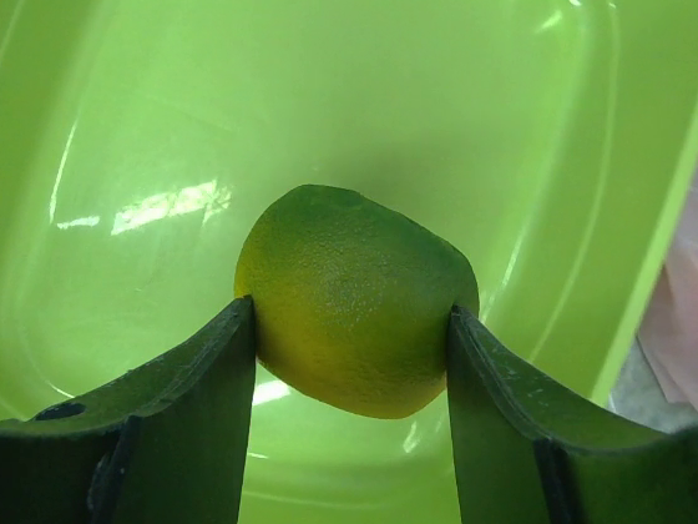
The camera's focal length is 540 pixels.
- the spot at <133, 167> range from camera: 256 mm.
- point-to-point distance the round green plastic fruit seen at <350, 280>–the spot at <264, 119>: 156 mm.
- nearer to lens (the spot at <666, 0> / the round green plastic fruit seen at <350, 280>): The round green plastic fruit seen at <350, 280>.
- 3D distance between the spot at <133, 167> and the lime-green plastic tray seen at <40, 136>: 39 mm.
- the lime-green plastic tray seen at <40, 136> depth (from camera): 240 mm.
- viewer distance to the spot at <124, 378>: 93 mm.
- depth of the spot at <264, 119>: 264 mm.
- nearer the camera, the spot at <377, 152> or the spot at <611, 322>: The spot at <611, 322>.
